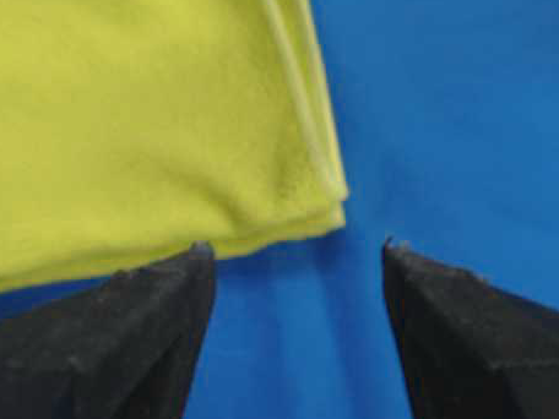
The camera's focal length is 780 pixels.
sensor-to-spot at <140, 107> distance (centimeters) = 28
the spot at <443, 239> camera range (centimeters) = 28
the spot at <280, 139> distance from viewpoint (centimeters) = 27
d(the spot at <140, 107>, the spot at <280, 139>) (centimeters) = 5
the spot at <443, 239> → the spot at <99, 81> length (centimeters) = 13
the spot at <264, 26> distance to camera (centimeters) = 28
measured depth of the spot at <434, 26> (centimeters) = 29
